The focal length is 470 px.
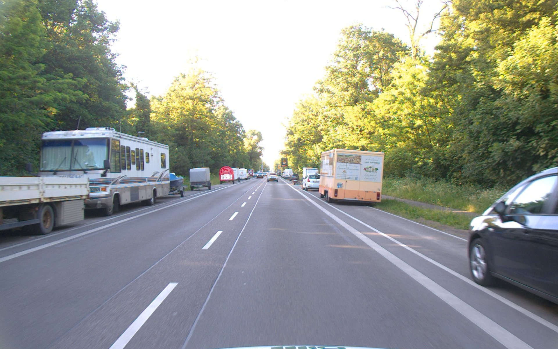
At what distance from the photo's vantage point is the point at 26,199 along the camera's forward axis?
11.1m

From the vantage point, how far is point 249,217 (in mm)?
16085

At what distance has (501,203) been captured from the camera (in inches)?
237

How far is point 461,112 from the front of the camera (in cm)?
2165

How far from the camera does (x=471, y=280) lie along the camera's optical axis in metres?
6.88

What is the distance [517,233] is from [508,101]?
1447cm

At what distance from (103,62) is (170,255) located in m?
34.2

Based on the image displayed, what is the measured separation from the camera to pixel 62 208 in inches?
518

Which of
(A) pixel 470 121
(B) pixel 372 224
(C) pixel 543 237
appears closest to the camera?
(C) pixel 543 237

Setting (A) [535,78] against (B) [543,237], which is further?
(A) [535,78]

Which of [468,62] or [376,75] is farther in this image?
[376,75]

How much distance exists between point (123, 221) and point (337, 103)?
49896mm

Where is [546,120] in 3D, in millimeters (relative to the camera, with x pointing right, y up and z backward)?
(9201, 1708, -16417)

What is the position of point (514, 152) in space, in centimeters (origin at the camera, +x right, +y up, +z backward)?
(925, 72, -1876)

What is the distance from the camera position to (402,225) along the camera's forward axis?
1443cm

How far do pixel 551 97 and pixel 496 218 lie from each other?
39.3ft

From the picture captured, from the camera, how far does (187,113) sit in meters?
73.6

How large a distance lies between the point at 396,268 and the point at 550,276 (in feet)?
9.28

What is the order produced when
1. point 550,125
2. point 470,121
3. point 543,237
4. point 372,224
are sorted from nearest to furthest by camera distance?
point 543,237, point 372,224, point 550,125, point 470,121

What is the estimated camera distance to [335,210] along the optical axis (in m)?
19.4

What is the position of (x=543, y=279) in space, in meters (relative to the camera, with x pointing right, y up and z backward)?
(2.89, -1.14, -5.21)

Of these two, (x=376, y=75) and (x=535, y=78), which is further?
(x=376, y=75)

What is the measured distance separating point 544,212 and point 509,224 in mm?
691
